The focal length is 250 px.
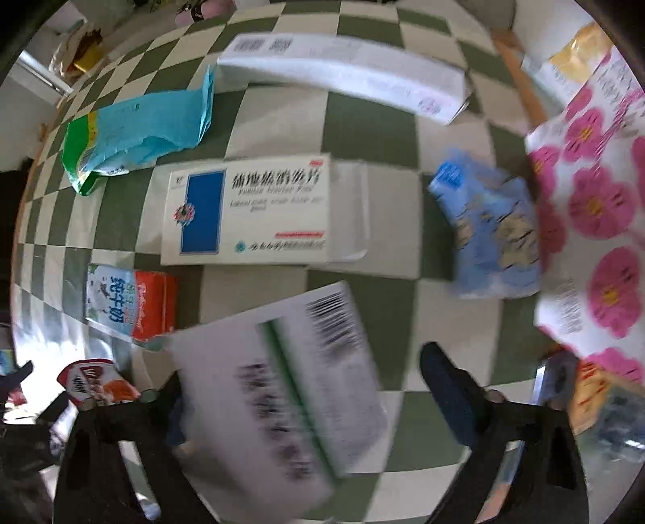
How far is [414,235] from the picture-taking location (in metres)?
0.151

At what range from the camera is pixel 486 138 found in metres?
0.152

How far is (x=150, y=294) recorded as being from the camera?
139 millimetres

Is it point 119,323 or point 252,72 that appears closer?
point 119,323

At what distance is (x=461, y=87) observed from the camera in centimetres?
12.7

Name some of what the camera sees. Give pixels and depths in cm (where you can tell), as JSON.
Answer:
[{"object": "milk carton", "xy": [121, 306], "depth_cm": 13.1}, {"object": "long white box", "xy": [343, 69], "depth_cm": 13.3}, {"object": "blue panel", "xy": [203, 212], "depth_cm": 15.6}, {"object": "pink-flowered pack", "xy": [597, 202]}, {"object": "green-and-blue bag", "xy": [133, 133], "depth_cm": 13.6}, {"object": "blue pack", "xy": [492, 238], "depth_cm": 13.7}]

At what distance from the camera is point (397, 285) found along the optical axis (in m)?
0.150

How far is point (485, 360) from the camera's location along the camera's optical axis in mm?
144

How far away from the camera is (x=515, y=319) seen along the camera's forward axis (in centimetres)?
14.5

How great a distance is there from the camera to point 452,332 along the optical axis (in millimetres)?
147

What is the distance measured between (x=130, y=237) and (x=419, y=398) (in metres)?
0.256

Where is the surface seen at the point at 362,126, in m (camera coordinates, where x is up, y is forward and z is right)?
(0.107, 0.156, 0.030)

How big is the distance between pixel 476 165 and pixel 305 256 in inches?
5.65

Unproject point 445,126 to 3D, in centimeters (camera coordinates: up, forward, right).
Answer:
(11.7, 15.4, 9.8)

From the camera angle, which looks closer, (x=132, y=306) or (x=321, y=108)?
(x=132, y=306)

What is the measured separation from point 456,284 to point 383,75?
0.155m

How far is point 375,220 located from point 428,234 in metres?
0.037
